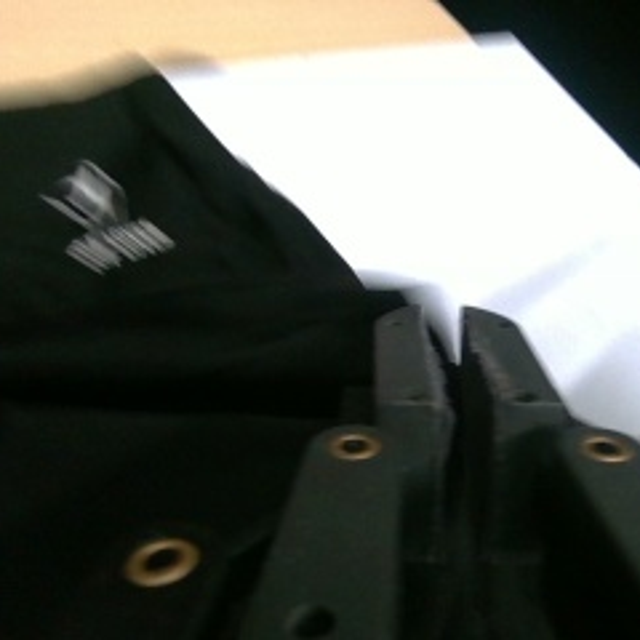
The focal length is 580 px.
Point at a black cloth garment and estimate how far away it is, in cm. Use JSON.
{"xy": [100, 313], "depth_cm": 17.9}
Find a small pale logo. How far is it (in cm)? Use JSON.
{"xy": [118, 241], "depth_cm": 19.1}
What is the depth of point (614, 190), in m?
0.375
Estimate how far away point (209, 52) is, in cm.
30.4
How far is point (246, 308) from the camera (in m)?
0.194
